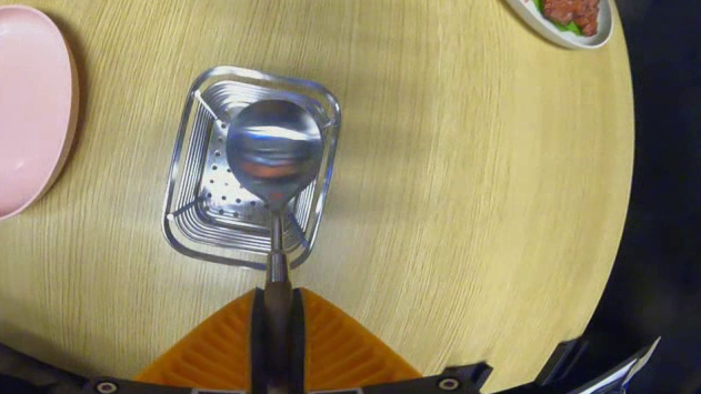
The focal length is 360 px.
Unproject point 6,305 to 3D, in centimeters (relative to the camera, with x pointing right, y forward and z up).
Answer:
(-32.6, 22.5, -14.9)

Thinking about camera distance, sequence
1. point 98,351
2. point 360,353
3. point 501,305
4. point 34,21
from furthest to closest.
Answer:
point 501,305 → point 98,351 → point 34,21 → point 360,353

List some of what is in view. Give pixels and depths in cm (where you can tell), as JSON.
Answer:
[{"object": "holder", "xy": [199, 175]}, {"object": "spoon", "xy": [273, 151]}, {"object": "table", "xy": [448, 175], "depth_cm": 29.7}, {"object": "pink plate", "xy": [20, 120], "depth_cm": 20.4}]

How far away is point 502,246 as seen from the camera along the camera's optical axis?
31.7cm

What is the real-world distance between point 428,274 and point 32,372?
40.2cm

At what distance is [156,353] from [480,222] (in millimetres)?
312

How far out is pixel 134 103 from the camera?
9.21 inches

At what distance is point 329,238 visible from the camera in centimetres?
28.0

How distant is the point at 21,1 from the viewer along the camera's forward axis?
0.186 metres

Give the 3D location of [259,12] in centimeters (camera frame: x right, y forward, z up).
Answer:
(-6.8, 24.8, 16.8)

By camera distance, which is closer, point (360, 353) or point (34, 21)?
point (360, 353)

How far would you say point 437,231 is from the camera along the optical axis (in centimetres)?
29.9

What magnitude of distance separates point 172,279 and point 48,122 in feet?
0.588

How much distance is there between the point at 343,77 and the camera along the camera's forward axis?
0.884ft

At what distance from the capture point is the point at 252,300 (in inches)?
5.18

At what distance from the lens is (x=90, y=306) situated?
24.6cm

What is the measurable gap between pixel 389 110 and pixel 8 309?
0.427m

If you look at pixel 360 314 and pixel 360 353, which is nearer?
pixel 360 353
